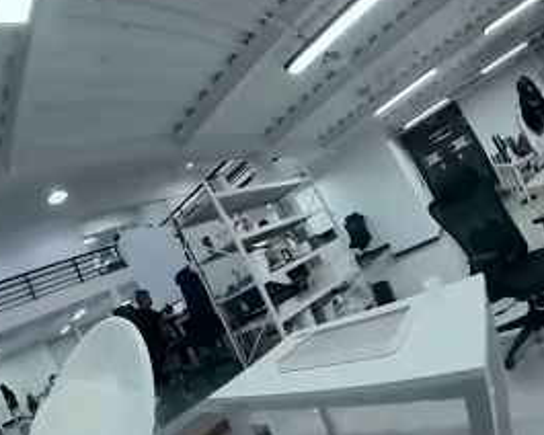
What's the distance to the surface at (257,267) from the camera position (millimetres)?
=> approx. 2553 mm
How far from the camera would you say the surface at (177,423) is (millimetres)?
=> approx. 1895 mm
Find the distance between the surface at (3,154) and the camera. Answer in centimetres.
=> approx. 175.5 cm
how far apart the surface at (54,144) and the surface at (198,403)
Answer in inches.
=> approx. 97.6 in
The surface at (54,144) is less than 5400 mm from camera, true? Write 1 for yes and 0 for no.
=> 1
